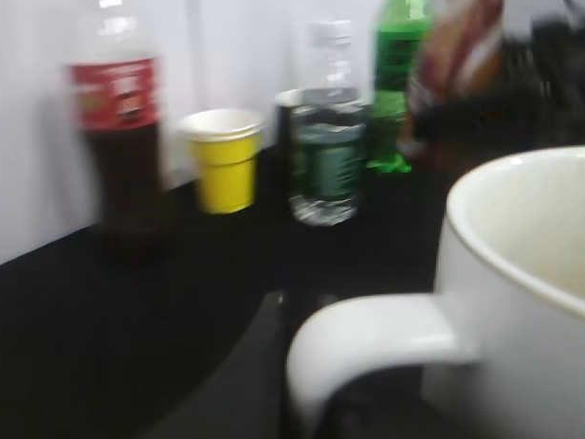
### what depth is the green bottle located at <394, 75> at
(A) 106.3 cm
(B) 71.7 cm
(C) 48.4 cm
C

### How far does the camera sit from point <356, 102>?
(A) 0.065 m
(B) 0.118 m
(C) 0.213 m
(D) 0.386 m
D

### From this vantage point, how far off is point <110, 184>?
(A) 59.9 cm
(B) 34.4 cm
B

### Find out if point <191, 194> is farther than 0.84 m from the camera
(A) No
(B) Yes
A

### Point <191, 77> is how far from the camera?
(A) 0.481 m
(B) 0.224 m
A

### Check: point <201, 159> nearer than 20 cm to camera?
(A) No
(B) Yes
A

